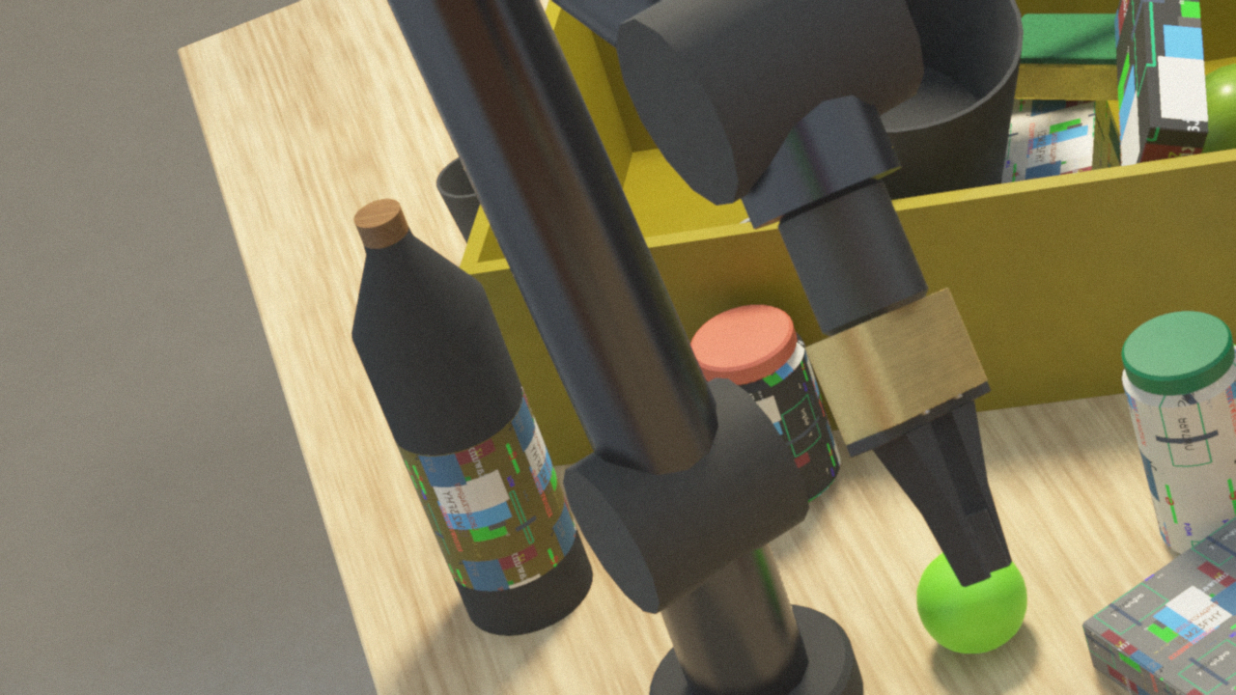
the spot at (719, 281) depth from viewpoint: 2.01 m
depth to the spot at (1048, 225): 1.94 m
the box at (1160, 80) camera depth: 1.94 m
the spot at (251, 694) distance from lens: 3.02 m
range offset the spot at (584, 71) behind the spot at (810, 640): 0.48 m
